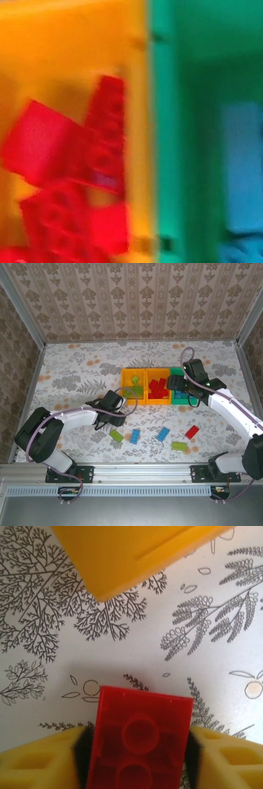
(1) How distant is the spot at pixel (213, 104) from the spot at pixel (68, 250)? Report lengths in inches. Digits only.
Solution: 4.6
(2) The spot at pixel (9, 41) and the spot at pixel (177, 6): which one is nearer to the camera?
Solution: spot at pixel (177, 6)
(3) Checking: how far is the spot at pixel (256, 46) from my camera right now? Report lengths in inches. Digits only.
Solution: 10.1
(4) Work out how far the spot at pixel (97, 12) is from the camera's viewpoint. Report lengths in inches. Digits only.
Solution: 8.9
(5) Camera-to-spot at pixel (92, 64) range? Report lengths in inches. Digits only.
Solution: 11.0
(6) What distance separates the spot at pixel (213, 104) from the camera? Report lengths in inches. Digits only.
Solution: 10.4
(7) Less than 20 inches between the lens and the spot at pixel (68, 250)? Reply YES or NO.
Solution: YES
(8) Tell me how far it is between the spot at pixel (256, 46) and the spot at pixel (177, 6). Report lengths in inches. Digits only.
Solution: 2.5
